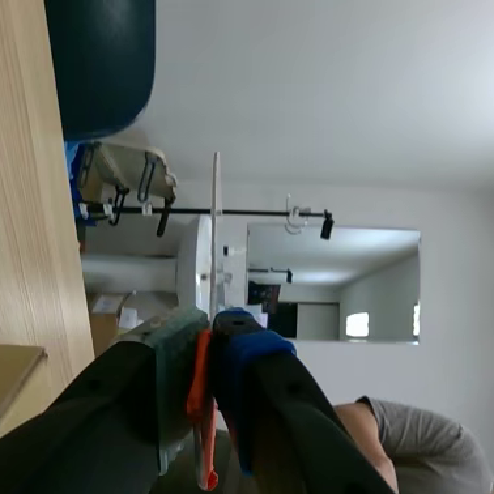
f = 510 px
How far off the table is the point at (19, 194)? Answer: It's 0.0 cm up.
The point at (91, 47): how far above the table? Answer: It's 1.5 cm up.
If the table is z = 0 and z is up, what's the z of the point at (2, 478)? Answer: It's 15.5 cm up.
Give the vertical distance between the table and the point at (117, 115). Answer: Its height is 3.3 cm.
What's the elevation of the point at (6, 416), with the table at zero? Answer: Its height is 10.8 cm.
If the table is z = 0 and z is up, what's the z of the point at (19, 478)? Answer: It's 15.7 cm up.
